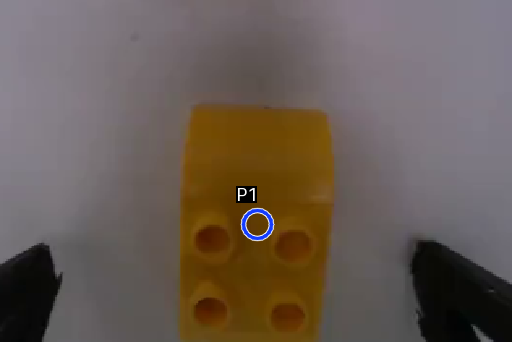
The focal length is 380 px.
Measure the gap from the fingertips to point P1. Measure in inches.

1.0

